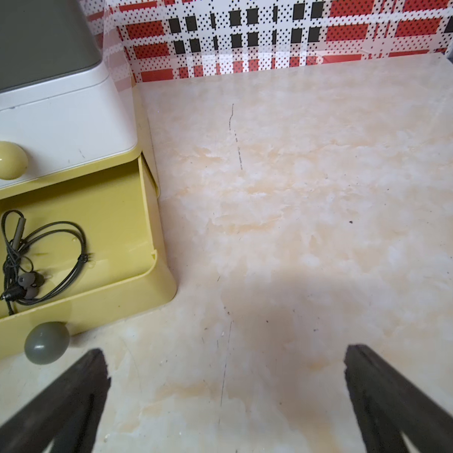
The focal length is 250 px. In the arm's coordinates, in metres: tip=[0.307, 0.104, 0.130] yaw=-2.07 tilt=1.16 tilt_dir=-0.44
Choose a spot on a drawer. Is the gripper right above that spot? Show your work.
Drawer: at (128, 282)
Spot straight below the gripper: (244, 408)
Offset right in the image ≈ -0.081 m
Offset up in the image ≈ 0.066 m
Image right, in the arm's axes = (cos(yaw), sin(yaw)) = (cos(-2.07), sin(-2.07)) = (-0.479, -0.878)
Image up, in the arm's axes = (-sin(yaw), cos(yaw)) = (0.878, -0.479)
Move = offset right × image right + offset up × image up = -0.081 × (-0.479, -0.878) + 0.066 × (0.878, -0.479) = (0.097, 0.040) m
Target = tip + move = (0.307, 0.104) + (0.097, 0.040) = (0.404, 0.144) m
Distance to move = √(0.097² + 0.040²) = 0.105 m
Lined up (within 0.02 m)? 0.105 ≥ 0.02, so no
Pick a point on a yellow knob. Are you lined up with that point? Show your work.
Yellow knob: at (4, 157)
Spot straight below the gripper: (244, 408)
Offset right in the image ≈ -0.177 m
Offset up in the image ≈ 0.139 m
Image right, in the arm's axes = (cos(yaw), sin(yaw)) = (cos(-2.07), sin(-2.07)) = (-0.479, -0.878)
Image up, in the arm's axes = (-sin(yaw), cos(yaw)) = (0.878, -0.479)
Move = offset right × image right + offset up × image up = -0.177 × (-0.479, -0.878) + 0.139 × (0.878, -0.479) = (0.207, 0.089) m
Target = tip + move = (0.307, 0.104) + (0.207, 0.089) = (0.514, 0.193) m
Distance to move = √(0.207² + 0.089²) = 0.225 m
Lined up (within 0.02 m)? 0.225 ≥ 0.02, so no
